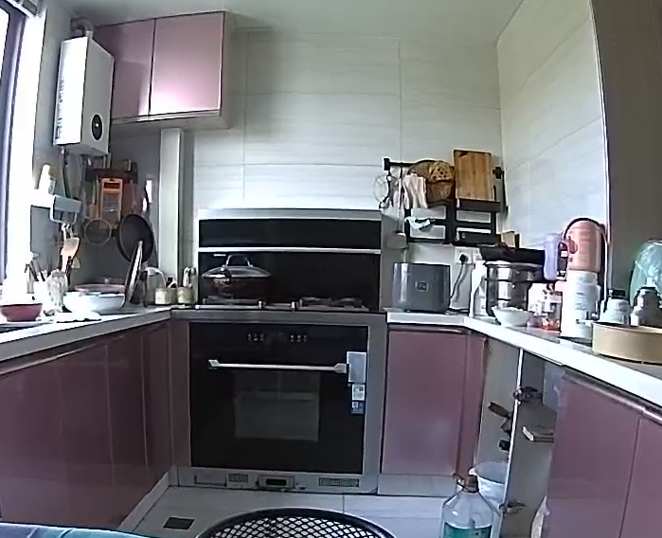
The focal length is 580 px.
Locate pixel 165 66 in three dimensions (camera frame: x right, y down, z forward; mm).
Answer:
(-796, -1053, 2739)

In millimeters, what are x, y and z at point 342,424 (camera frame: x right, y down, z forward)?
(51, 657, 2404)

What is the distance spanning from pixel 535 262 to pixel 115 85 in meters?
2.148

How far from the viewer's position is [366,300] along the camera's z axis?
110.82 inches

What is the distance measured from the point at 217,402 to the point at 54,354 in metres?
1.129

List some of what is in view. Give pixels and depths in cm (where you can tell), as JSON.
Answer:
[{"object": "oven", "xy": [280, 405], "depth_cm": 240.7}, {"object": "water bottle", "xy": [467, 519]}]

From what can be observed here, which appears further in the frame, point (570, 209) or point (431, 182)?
point (431, 182)

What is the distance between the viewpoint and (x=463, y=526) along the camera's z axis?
64.85 inches

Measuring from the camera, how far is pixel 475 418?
7.633 ft

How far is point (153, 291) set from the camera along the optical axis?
8.889 ft

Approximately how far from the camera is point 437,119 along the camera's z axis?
299.3 centimetres

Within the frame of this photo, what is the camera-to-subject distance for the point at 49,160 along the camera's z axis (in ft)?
7.792

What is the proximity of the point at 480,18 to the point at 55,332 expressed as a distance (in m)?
2.461

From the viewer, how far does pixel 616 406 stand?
3.311 ft

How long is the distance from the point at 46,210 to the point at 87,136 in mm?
414

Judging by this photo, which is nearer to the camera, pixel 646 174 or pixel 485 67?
pixel 646 174

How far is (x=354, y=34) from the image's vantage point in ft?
9.841
